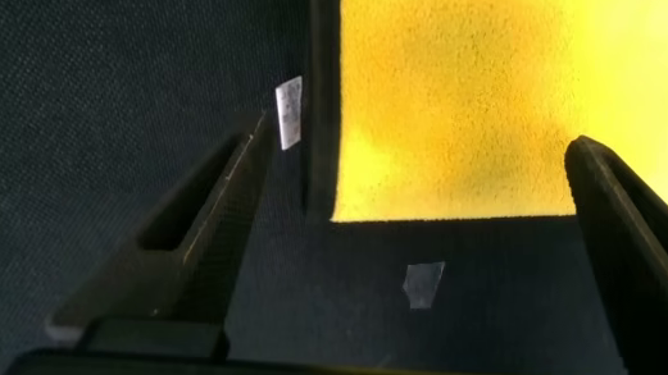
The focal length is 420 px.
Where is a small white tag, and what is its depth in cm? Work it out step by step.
Position in the image: (289, 90)
Endpoints: (289, 81), (289, 147)
Size in the image = 147 - 81 = 66 px
Actual size ≈ 2.7 cm
Depth = focal length · actual size / size in the image = 420 · 2.7 / 66 = 17.2 cm
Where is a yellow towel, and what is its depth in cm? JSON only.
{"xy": [667, 77], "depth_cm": 15.5}
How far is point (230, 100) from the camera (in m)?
0.168
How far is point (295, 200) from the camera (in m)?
0.178
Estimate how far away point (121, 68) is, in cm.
16.4
